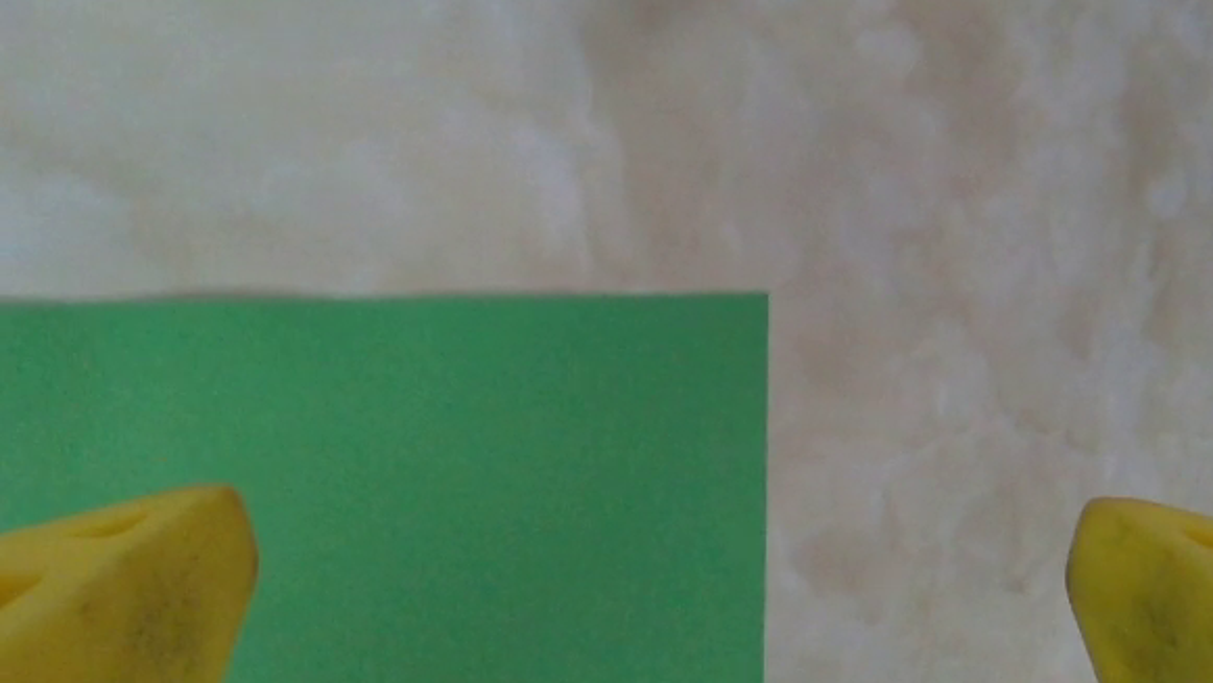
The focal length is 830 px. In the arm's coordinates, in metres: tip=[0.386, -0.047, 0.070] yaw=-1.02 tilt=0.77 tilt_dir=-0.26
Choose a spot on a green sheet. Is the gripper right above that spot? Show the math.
Green sheet: pixel (504, 493)
Spot straight below the gripper: (473, 447)
Offset right in the picture ≈ 0.006 m
Offset up in the picture ≈ -0.008 m
Picture right, in the arm's axes = (cos(yaw), sin(yaw)) = (cos(-1.02), sin(-1.02)) = (0.523, -0.852)
Picture up, in the arm's axes = (-sin(yaw), cos(yaw)) = (0.852, 0.523)
Move = offset right * picture right + offset up * picture up = 0.006 * (0.523, -0.852) + (-0.008) * (0.852, 0.523) = (-0.004, -0.009) m
Goal = tip + move = (0.386, -0.047) + (-0.004, -0.009) = (0.382, -0.056) m
Length of the move = sqrt((-0.004)^2 + (-0.009)^2) = 0.010 m
Lined up (within 0.02 m)? 0.010 < 0.02, so yes
